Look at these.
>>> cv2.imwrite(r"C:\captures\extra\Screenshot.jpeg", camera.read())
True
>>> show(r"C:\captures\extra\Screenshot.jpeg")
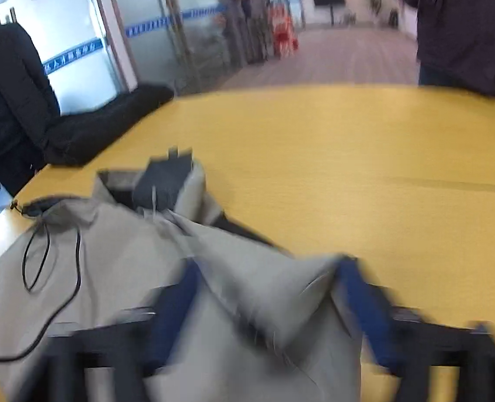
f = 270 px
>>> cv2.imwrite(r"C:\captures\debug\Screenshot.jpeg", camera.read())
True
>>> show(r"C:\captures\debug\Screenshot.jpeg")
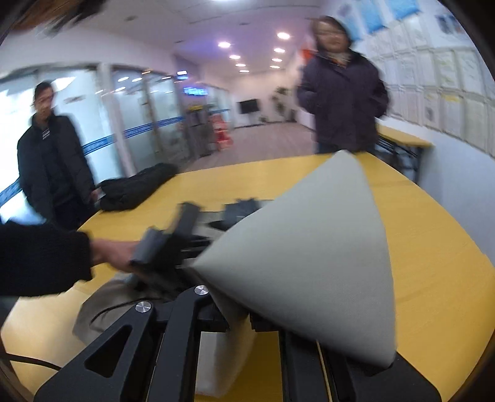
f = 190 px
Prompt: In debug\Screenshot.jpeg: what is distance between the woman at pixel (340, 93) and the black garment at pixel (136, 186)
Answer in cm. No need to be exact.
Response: ~107 centimetres

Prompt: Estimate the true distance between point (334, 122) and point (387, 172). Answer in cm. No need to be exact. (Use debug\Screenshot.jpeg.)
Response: Close to 41 centimetres.

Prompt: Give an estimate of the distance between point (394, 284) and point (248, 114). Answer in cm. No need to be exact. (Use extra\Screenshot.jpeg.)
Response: Just about 46 centimetres.

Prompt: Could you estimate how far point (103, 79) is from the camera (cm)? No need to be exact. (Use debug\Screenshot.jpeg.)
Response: That's 167 centimetres.

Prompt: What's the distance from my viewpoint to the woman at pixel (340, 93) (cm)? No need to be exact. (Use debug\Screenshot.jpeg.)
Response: Around 74 centimetres.

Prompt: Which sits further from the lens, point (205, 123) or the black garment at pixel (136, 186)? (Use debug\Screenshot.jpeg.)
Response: Looks like point (205, 123).

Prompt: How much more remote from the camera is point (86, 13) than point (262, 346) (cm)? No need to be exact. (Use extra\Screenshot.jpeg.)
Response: Depth difference is 144 centimetres.

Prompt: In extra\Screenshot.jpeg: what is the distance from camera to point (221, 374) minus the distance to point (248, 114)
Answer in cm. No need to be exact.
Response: Depth difference is -40 centimetres.

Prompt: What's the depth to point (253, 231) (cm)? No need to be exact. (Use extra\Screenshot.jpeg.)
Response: 29 centimetres from the camera.

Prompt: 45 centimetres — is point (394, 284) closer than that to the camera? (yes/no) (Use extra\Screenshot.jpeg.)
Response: yes

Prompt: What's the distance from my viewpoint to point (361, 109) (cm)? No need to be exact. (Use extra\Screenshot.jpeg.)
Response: About 47 centimetres from the camera.

